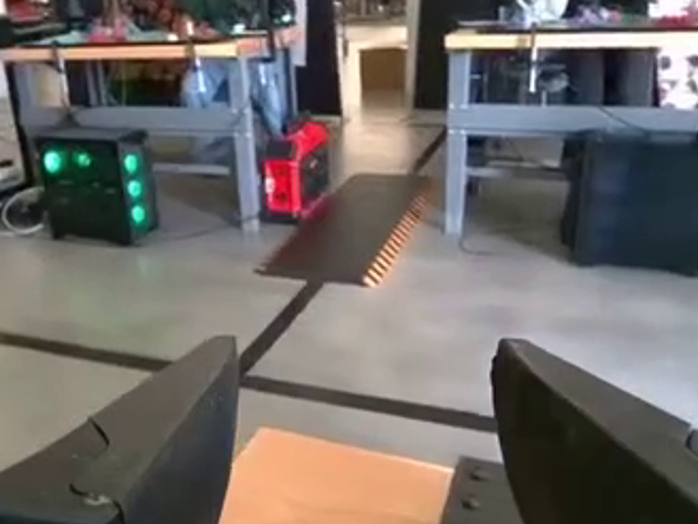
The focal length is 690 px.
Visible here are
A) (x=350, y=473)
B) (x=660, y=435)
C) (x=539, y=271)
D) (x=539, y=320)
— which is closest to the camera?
(x=660, y=435)

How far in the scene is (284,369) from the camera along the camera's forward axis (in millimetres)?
2029

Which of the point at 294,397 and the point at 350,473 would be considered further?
the point at 294,397

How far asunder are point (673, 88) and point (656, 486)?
3.149 m

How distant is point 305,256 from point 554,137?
109.3 centimetres

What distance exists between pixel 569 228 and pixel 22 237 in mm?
2419

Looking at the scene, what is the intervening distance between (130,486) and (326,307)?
233.6 cm

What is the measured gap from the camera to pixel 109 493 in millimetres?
61

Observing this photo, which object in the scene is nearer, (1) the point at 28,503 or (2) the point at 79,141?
(1) the point at 28,503

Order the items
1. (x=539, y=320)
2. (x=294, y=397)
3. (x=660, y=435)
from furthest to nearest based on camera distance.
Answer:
(x=539, y=320), (x=294, y=397), (x=660, y=435)

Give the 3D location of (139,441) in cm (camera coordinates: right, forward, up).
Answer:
(-2.2, 7.1, -1.9)

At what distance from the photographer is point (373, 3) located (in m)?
5.617

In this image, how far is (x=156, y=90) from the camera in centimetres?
323.3

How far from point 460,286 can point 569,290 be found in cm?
37.5

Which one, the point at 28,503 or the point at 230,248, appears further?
the point at 230,248

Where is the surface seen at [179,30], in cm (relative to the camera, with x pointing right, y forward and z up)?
(-74.5, 296.1, 101.0)

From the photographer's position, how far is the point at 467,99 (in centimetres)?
284.6

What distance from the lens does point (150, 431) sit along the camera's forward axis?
2.89 inches

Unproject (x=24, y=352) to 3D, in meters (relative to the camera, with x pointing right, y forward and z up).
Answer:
(-1.046, 2.138, -0.291)

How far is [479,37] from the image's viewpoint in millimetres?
2671

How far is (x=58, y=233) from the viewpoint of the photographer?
310.8 centimetres

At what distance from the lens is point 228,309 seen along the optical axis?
7.898 feet

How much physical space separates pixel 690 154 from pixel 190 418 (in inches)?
105.44
